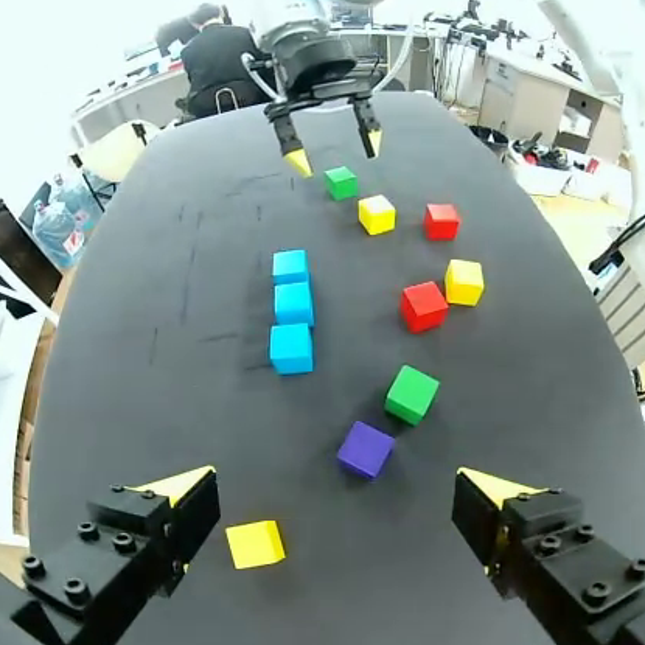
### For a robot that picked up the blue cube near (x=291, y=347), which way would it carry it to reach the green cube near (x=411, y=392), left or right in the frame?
Right.

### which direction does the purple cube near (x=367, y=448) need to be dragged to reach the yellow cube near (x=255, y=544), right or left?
Left.

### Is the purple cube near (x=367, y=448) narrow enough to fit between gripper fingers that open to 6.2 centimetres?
Yep.

